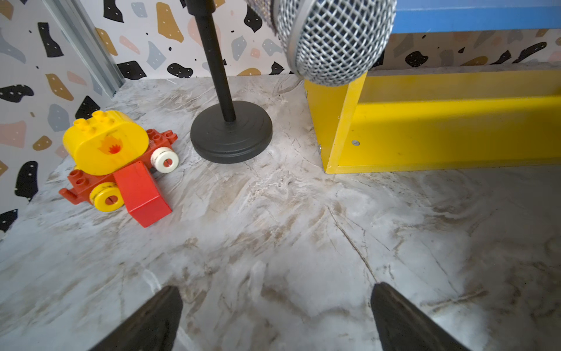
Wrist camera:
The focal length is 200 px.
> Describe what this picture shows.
A toy vehicle made of red and yellow blocks sits on a marbled surface near a sparkly microphone, a black stand with a round base and a yellow and blue structure, with dark gripper fingers at the bottom edge.
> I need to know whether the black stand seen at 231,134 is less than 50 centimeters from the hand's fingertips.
yes
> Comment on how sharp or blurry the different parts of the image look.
The objects on the surface are fairly clear, while the gripper tips at the bottom look blurry.
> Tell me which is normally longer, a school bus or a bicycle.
A school bus
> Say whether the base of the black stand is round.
Yes, it's round.
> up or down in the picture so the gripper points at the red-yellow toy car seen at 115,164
up
